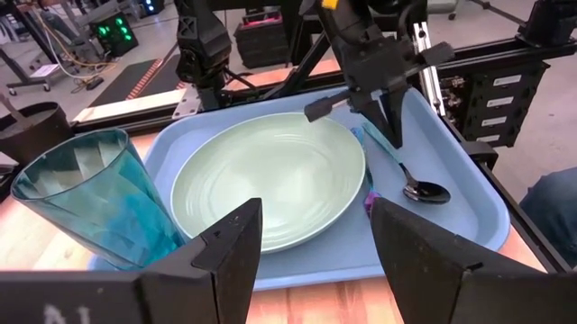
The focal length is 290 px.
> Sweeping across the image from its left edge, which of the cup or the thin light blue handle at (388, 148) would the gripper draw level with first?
The cup
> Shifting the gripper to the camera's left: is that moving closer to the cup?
Yes
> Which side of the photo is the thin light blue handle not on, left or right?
Left
